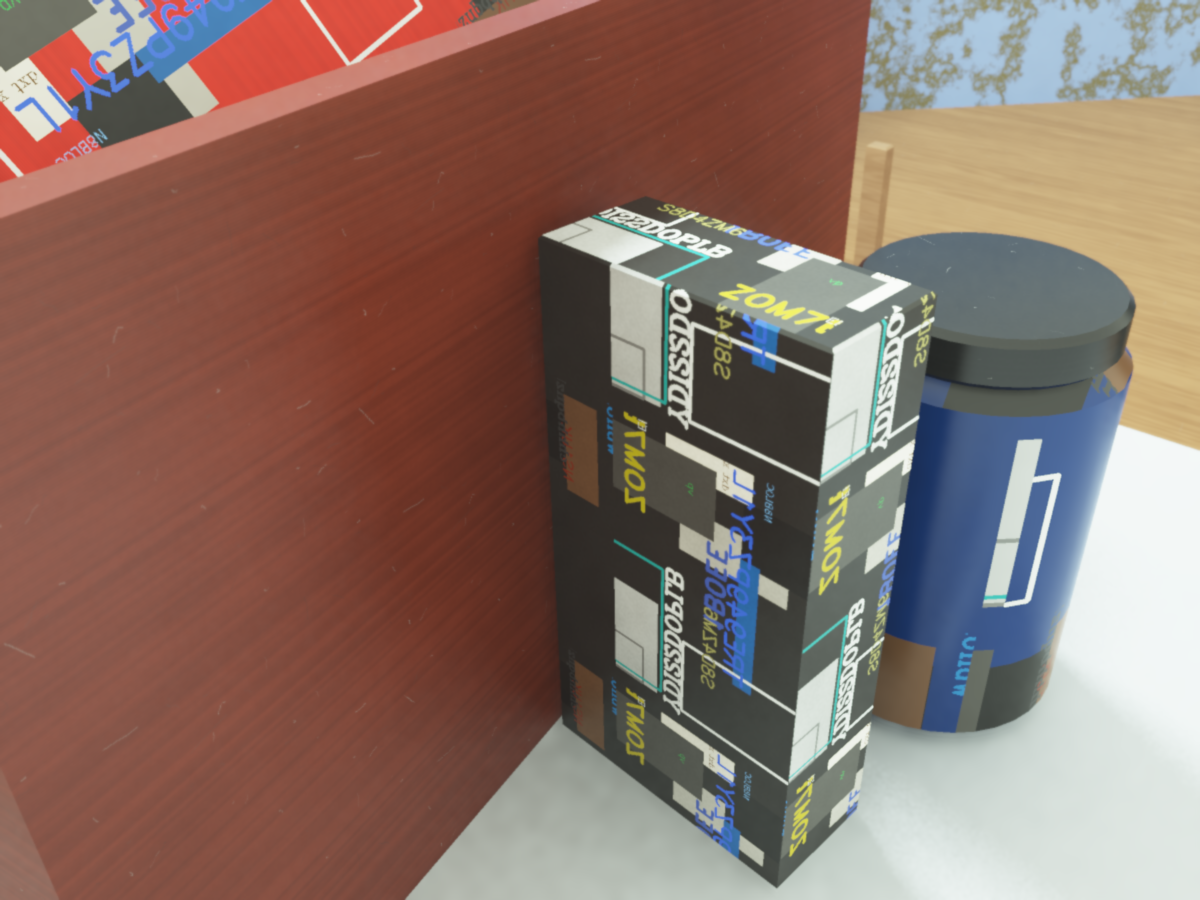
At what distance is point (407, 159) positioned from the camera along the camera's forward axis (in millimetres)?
235

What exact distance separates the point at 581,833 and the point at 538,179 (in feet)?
0.624

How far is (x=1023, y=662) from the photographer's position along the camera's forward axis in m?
0.349

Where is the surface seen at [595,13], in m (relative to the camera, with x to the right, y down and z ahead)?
(-0.001, -0.108, 0.281)

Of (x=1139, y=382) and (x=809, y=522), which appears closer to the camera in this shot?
(x=809, y=522)

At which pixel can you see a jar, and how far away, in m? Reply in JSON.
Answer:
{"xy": [999, 471], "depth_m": 0.306}

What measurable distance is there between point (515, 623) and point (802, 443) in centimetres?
12.3

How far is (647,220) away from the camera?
28.8 centimetres

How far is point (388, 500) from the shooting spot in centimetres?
26.2

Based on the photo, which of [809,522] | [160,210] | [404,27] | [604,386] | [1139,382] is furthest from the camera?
[1139,382]

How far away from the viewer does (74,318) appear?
178 mm

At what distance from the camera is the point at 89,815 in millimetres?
209

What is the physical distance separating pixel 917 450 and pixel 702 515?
2.86 inches

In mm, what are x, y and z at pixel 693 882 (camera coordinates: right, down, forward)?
(27, 123, 323)

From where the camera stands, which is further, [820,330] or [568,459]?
[568,459]

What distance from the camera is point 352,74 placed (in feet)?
0.742

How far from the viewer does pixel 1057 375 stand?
0.967 ft

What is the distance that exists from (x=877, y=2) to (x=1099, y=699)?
10.356 feet
